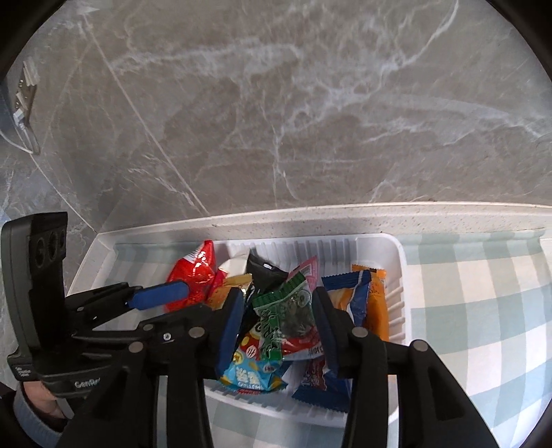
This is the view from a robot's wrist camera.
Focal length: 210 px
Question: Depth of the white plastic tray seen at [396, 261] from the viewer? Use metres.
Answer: 0.195 m

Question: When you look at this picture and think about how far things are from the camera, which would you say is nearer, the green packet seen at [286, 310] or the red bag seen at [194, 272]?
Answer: the green packet

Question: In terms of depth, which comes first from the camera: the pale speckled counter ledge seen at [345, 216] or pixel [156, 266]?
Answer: the pale speckled counter ledge seen at [345, 216]

